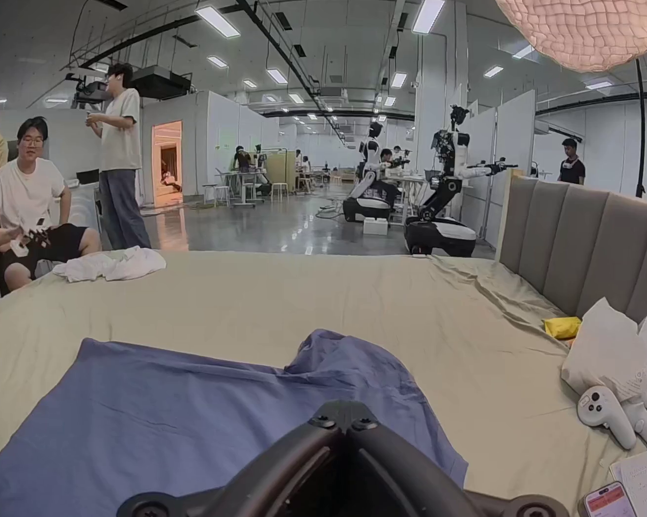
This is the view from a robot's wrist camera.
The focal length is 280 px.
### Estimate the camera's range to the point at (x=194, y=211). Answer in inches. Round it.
about 213 in

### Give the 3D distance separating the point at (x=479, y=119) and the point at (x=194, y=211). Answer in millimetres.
about 5364 mm

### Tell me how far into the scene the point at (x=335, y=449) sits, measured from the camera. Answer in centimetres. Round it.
about 8 cm

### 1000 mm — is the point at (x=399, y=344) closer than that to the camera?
yes

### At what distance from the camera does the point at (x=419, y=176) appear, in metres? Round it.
about 3.69 m

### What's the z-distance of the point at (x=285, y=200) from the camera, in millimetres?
about 6061 mm

